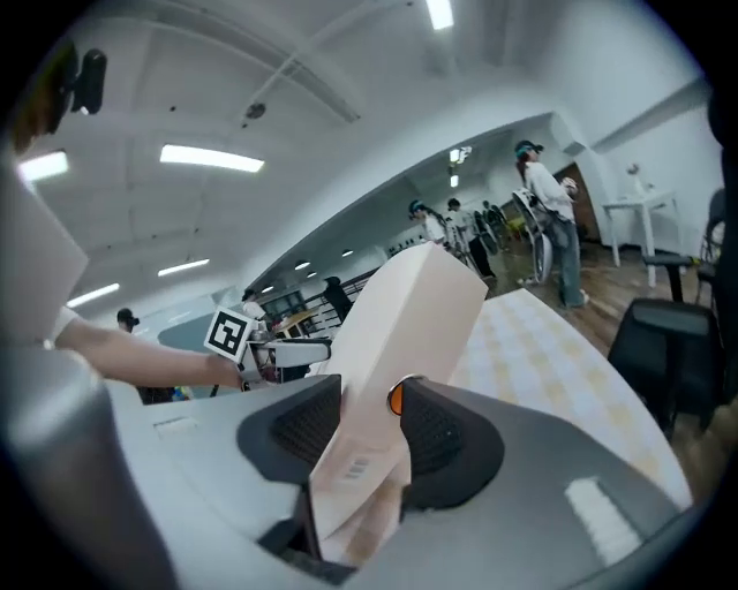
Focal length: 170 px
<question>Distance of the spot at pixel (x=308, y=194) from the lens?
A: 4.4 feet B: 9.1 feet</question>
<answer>B</answer>
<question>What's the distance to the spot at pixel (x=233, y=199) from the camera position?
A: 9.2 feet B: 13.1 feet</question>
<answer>A</answer>
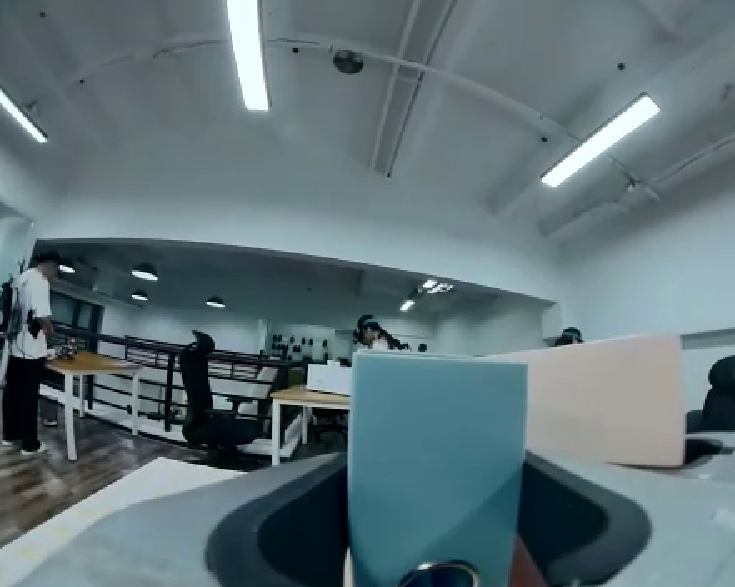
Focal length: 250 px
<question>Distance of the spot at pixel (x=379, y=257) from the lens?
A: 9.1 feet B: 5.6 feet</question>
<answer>A</answer>
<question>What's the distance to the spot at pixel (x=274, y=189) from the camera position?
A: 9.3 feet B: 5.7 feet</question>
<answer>A</answer>
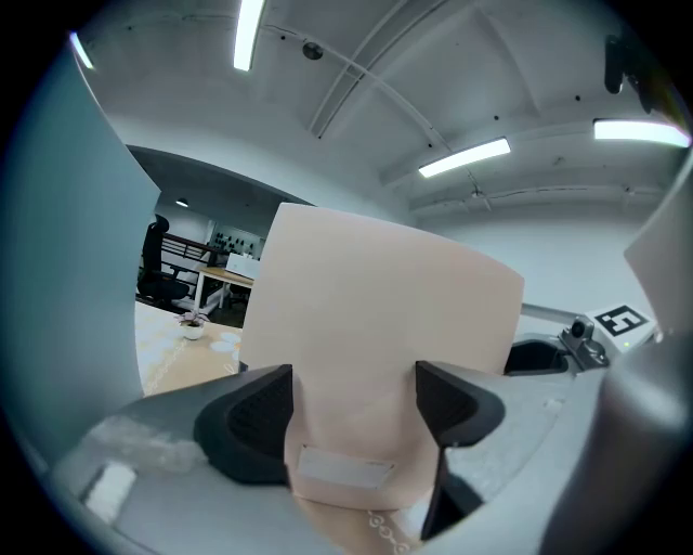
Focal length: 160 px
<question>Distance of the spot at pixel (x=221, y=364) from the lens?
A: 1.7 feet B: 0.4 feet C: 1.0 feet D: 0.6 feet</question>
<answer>C</answer>
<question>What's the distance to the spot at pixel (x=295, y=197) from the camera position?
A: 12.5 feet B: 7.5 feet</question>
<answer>B</answer>
